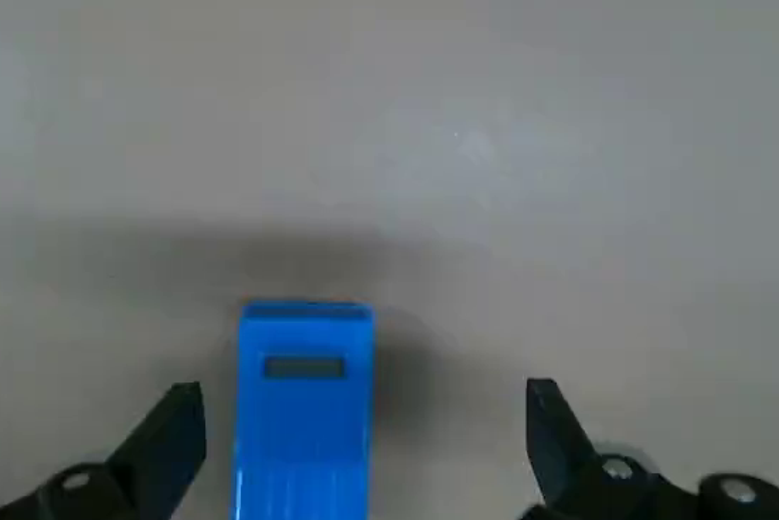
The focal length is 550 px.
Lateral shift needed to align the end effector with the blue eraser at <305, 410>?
For the blue eraser at <305, 410>: 2.8 cm left.

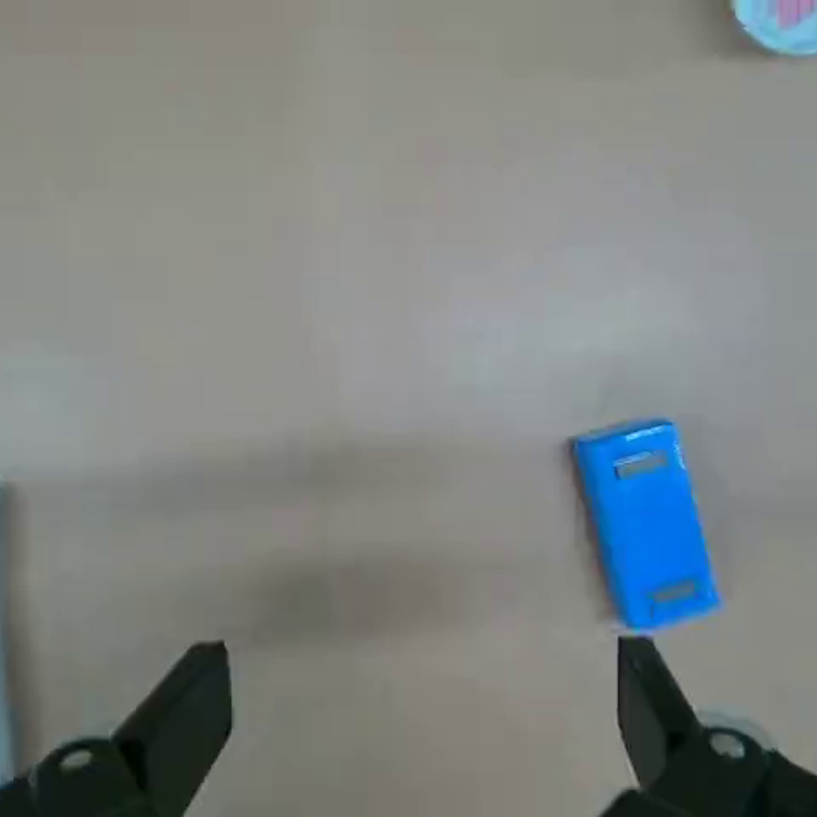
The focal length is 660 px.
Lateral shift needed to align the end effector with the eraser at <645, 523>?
For the eraser at <645, 523>: 10.7 cm right.

